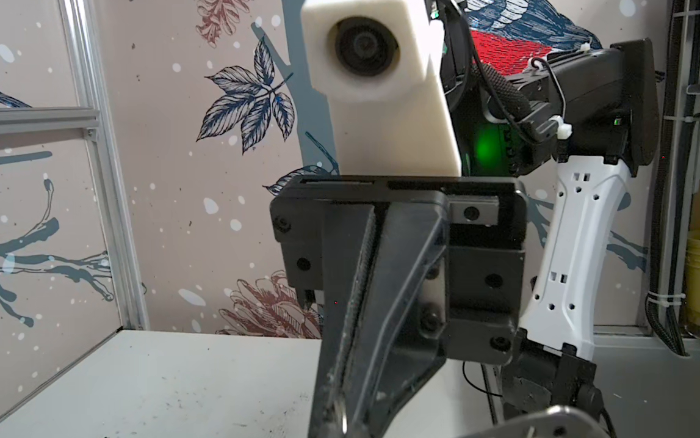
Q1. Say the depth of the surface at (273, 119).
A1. 73.7 cm

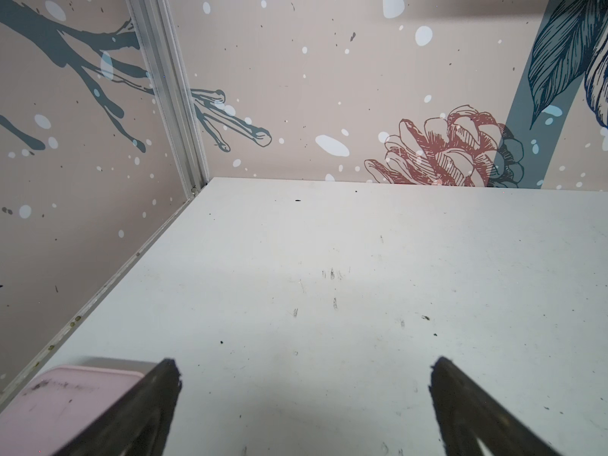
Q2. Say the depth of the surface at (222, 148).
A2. 49.2 cm

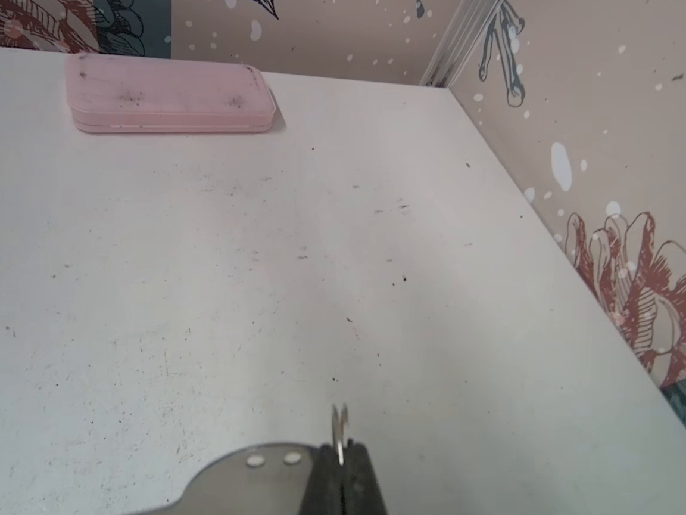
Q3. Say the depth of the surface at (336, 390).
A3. 33.3 cm

